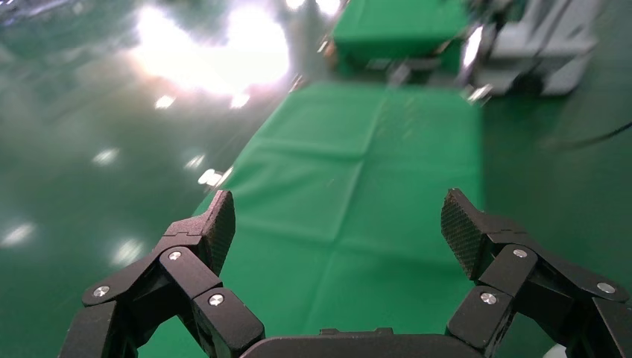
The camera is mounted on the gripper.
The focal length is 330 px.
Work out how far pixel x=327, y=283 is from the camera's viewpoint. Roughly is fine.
0.53 metres

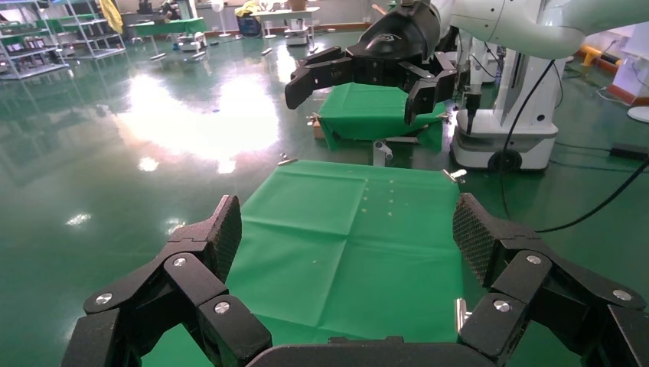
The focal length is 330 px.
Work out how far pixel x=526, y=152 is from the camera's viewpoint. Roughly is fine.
2.22 metres

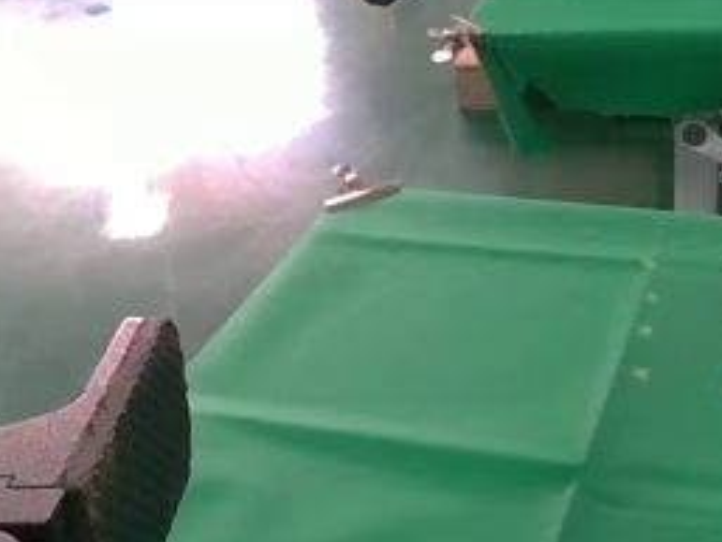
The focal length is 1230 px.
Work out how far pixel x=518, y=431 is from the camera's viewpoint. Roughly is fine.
0.86 metres

